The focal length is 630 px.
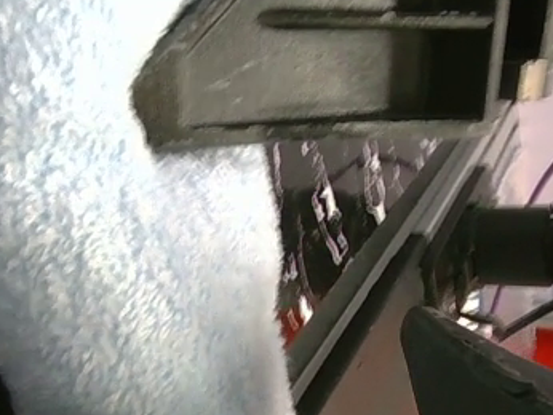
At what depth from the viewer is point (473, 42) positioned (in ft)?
0.453

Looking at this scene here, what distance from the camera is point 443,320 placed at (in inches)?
5.31

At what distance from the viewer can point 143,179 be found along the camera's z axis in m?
0.107

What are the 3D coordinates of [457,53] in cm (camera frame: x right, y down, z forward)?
(3.9, -3.3, 14.1)

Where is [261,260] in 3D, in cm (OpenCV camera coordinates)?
(-0.3, 1.2, 13.5)

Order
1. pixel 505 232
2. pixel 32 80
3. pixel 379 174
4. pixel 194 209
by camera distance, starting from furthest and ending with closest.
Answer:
pixel 505 232
pixel 379 174
pixel 194 209
pixel 32 80

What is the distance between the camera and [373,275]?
36.4cm

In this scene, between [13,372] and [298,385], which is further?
[298,385]

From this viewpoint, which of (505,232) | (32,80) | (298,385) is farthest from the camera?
(505,232)

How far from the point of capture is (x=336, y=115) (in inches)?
5.37

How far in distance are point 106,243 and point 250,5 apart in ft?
0.174

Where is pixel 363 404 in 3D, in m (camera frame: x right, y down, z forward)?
(0.046, 0.106, 0.331)

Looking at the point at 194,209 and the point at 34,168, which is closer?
the point at 34,168

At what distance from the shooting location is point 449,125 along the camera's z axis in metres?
0.139

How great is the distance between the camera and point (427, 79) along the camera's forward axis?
0.147 m

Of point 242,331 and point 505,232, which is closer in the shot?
point 242,331

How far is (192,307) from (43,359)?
0.095ft

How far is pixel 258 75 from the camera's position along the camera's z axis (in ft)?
0.408

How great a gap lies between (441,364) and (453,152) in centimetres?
40.5

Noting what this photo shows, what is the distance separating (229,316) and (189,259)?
1.7cm

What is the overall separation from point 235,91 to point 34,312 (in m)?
0.056

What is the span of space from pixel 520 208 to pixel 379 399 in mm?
207

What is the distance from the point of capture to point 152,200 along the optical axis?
0.109 metres
